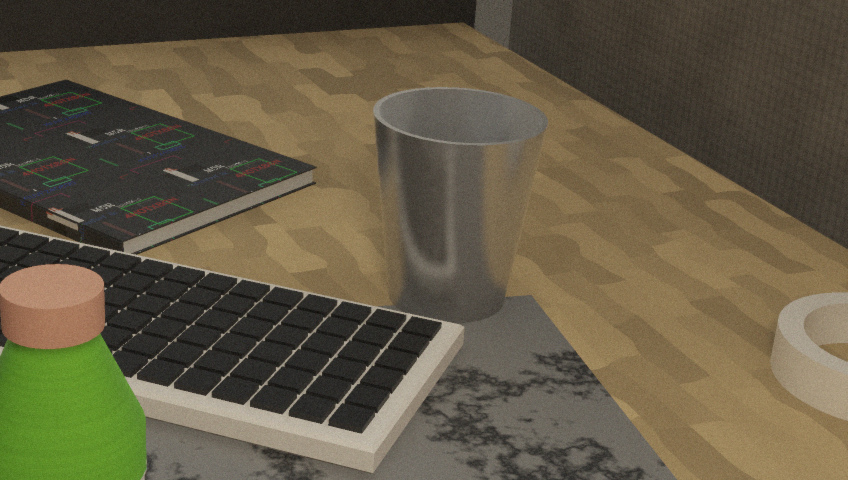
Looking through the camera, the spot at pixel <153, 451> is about 62.1 centimetres away.
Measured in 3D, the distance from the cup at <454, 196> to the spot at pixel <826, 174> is 37.6 centimetres.
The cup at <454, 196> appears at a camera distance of 71.2 centimetres.
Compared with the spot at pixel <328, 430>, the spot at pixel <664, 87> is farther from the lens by 52.0 centimetres.
